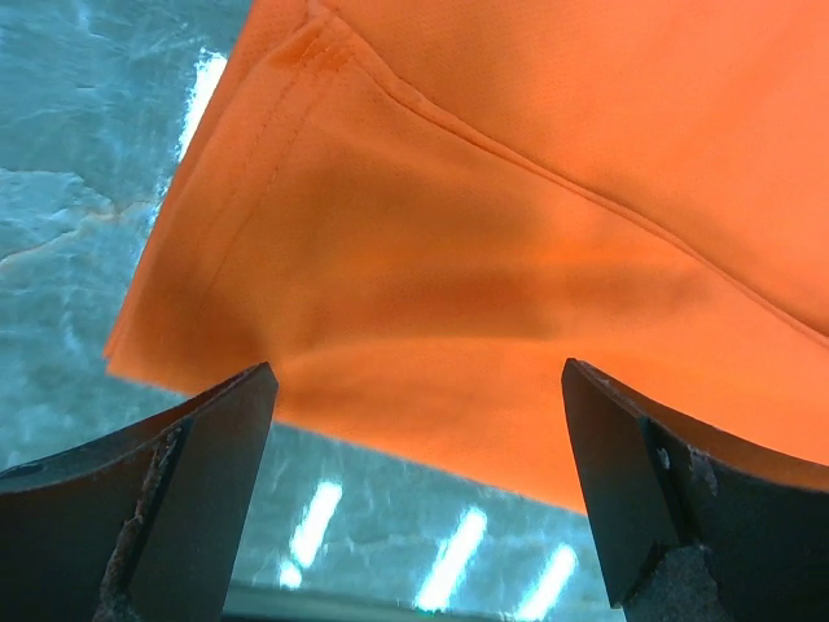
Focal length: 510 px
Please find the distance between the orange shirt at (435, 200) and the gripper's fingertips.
It's 5.2 centimetres.
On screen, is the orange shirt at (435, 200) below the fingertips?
No.
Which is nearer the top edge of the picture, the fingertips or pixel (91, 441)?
The fingertips are nearer the top of the picture than pixel (91, 441).
